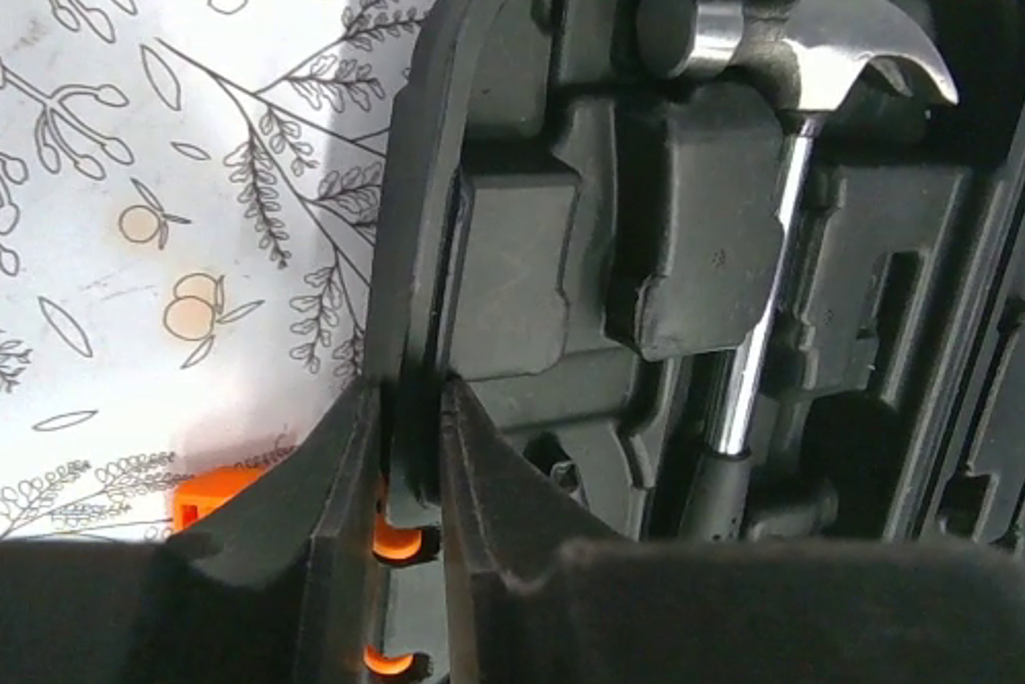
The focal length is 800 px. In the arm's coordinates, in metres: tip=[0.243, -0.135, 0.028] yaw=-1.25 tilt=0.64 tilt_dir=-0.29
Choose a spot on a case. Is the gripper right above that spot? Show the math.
Case: pixel (578, 247)
Going straight down, the gripper lands at: (405, 393)
Gap right in the picture: about 0.037 m
Gap up in the picture: about 0.023 m
Picture right, in the arm's axes = (cos(yaw), sin(yaw)) = (cos(-1.25), sin(-1.25)) = (0.315, -0.949)
Picture up, in the arm's axes = (-sin(yaw), cos(yaw)) = (0.949, 0.315)
Move = gap right * picture right + gap up * picture up = 0.037 * (0.315, -0.949) + 0.023 * (0.949, 0.315) = (0.033, -0.028) m
New position = tip + move = (0.243, -0.135) + (0.033, -0.028) = (0.276, -0.163) m
Length of the move = sqrt(0.033^2 + (-0.028)^2) = 0.043 m
Lined up (within 0.02 m)? 0.043 >= 0.02, so no
